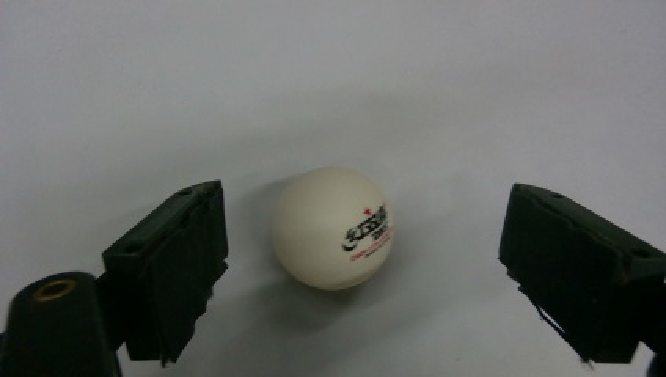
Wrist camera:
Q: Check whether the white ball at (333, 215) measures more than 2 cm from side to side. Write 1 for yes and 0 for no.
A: 1
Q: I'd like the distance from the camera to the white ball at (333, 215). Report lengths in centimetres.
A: That's 9.5 cm.
